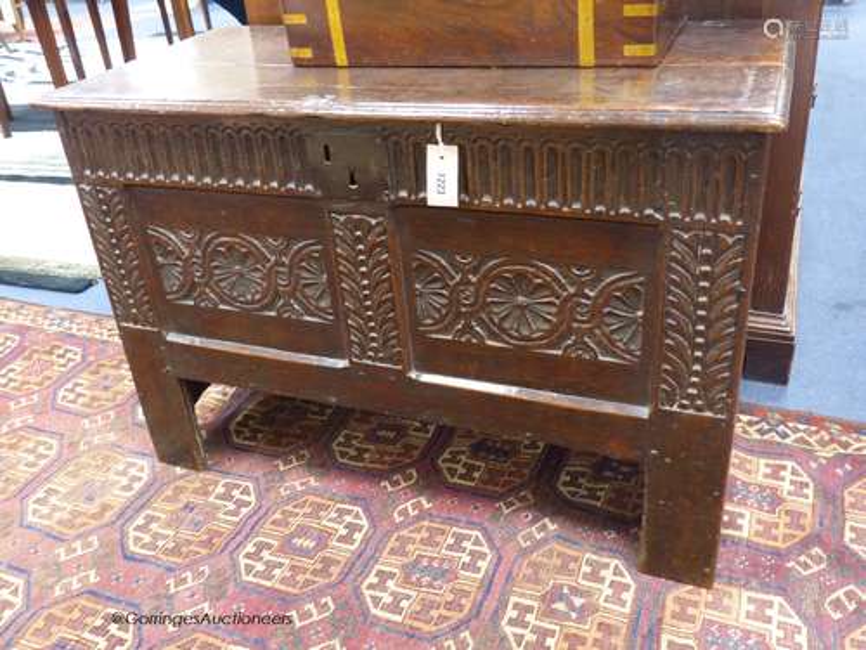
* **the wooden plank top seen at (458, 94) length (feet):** 3.1
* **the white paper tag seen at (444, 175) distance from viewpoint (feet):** 5.0
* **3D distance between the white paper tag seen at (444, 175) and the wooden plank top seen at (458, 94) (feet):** 0.3
